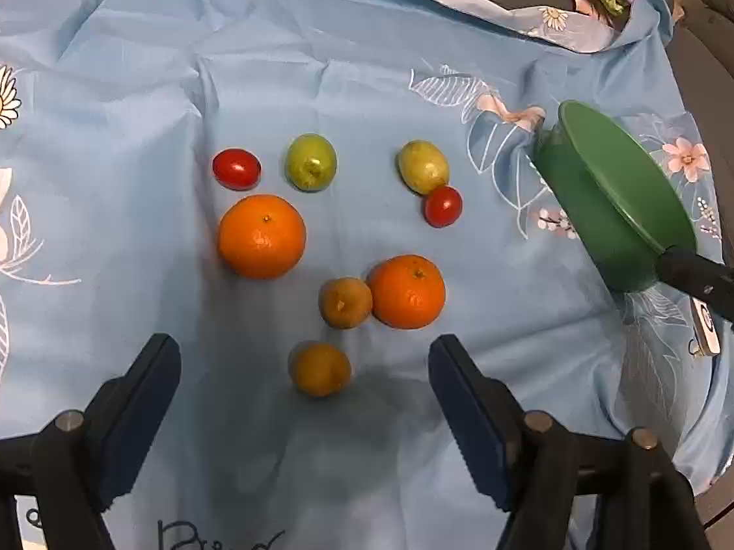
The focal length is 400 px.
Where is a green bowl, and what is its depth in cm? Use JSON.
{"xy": [625, 212], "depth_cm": 22.6}
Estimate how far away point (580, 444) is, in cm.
6.1
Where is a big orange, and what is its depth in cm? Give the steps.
Location: (263, 229)
Edges: (217, 236), (305, 236)
Size in the image = 305 - 217 = 88 px
Physical size ≈ 4.5 cm
Distance from the camera = focal length * physical size / size in the image = 400 * 4.5 / 88 = 20.5 cm
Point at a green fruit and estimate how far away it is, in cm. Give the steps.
Location: (310, 156)
Edges: (311, 133), (311, 191)
Size in the image = 191 - 133 = 58 px
Physical size ≈ 3.9 cm
Distance from the camera = focal length * physical size / size in the image = 400 * 3.9 / 58 = 26.9 cm
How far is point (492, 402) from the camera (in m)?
0.077
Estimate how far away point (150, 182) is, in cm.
22.3
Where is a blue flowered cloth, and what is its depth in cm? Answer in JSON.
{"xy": [24, 214], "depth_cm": 19.4}
